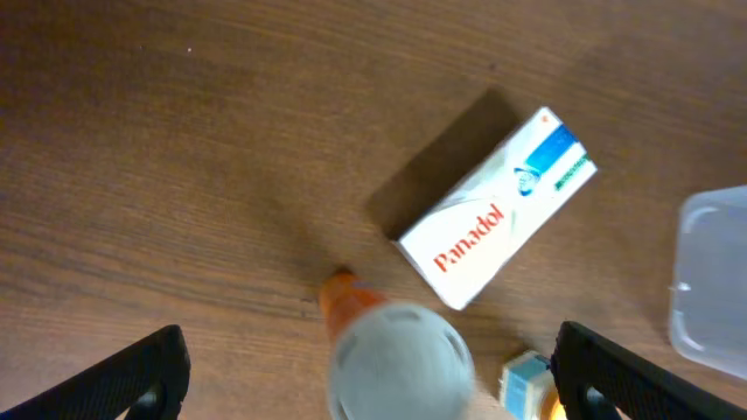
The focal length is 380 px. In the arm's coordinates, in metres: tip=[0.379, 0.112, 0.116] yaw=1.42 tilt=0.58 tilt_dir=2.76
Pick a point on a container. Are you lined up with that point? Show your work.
Container: pixel (709, 287)
Going straight down, the gripper lands at: (371, 344)
Error right in the picture: about 0.232 m
Error up in the picture: about 0.002 m
Picture right, in the arm's axes = (cos(yaw), sin(yaw)) = (cos(1.42), sin(1.42)) = (0.150, 0.989)
Picture up, in the arm's axes = (-sin(yaw), cos(yaw)) = (-0.989, 0.150)
Move = error right * picture right + error up * picture up = 0.232 * (0.150, 0.989) + 0.002 * (-0.989, 0.150) = (0.033, 0.230) m
New position = tip + move = (0.379, 0.112) + (0.033, 0.230) = (0.412, 0.342) m
Length of the move = sqrt(0.033^2 + 0.230^2) = 0.232 m
Lined up (within 0.02 m)? 0.232 >= 0.02, so no
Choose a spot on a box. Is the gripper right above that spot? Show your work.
Box: pixel (473, 231)
Going straight down, the gripper lands at: (371, 344)
Error right in the picture: about 0.070 m
Error up in the picture: about 0.034 m
Picture right, in the arm's axes = (cos(yaw), sin(yaw)) = (cos(1.42), sin(1.42)) = (0.150, 0.989)
Picture up, in the arm's axes = (-sin(yaw), cos(yaw)) = (-0.989, 0.150)
Move = error right * picture right + error up * picture up = 0.070 * (0.150, 0.989) + 0.034 * (-0.989, 0.150) = (-0.023, 0.074) m
New position = tip + move = (0.379, 0.112) + (-0.023, 0.074) = (0.356, 0.186) m
Length of the move = sqrt((-0.023)^2 + 0.074^2) = 0.077 m
Lined up (within 0.02 m)? 0.077 >= 0.02, so no
